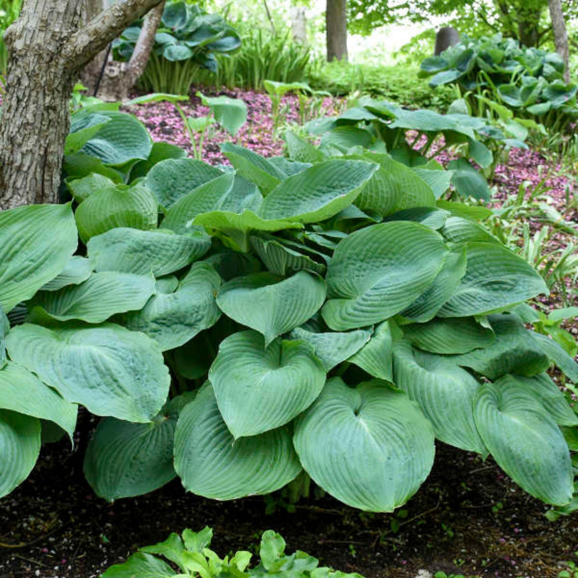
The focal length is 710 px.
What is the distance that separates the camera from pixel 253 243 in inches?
81.7

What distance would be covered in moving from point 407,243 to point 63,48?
4.16ft

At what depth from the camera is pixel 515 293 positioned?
2090mm

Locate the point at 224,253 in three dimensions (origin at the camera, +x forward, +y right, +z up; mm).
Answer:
(2201, -200, 112)

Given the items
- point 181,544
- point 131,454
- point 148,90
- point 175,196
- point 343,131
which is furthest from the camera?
point 148,90

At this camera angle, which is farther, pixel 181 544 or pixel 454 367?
pixel 454 367

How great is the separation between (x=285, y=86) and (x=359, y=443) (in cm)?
320

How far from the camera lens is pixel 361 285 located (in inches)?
79.1

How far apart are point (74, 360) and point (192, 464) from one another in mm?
388

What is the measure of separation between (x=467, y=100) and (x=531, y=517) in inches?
205

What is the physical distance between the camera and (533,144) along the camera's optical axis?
609cm

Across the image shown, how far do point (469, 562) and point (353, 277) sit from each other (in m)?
0.84

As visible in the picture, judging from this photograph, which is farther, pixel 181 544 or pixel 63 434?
pixel 63 434

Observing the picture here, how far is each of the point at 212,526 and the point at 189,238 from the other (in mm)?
845

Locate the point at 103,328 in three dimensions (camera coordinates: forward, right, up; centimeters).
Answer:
(187, -49, -10)

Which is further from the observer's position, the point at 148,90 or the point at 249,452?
the point at 148,90

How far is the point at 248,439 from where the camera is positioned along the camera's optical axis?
70.4 inches

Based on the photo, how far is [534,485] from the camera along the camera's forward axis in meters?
1.83

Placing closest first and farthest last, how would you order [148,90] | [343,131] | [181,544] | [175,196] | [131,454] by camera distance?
1. [181,544]
2. [131,454]
3. [175,196]
4. [343,131]
5. [148,90]

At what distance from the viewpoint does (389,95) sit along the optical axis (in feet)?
24.1

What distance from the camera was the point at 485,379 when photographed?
2.71m

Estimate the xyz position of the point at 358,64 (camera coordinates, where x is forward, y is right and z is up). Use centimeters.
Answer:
(816, 80, 258)

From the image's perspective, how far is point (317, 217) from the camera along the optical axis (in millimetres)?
2029
